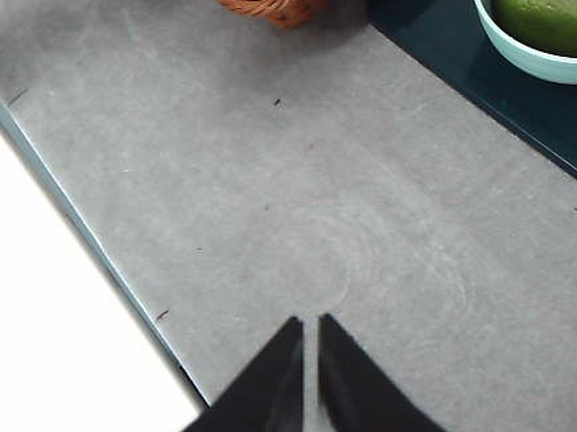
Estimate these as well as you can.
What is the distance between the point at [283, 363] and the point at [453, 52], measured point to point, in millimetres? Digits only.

323

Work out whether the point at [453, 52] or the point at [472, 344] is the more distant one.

point at [453, 52]

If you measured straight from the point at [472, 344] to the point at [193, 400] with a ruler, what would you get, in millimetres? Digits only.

158

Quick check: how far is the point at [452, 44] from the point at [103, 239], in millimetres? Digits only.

261

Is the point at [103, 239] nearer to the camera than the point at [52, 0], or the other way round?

point at [103, 239]

